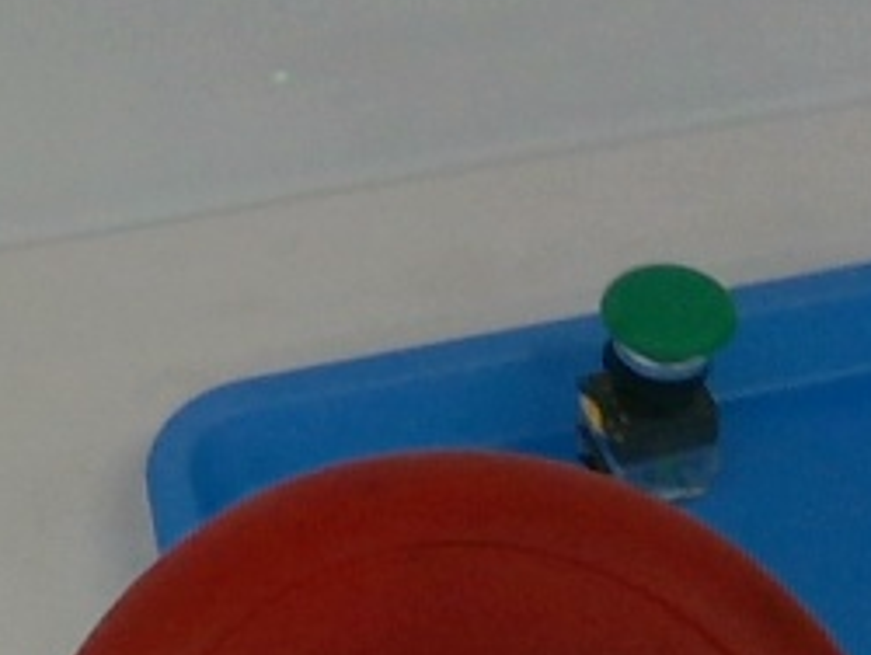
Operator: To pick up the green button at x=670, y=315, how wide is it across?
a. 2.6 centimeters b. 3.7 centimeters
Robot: b.
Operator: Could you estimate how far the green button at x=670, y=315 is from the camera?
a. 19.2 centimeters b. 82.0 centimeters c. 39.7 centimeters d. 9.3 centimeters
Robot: c.
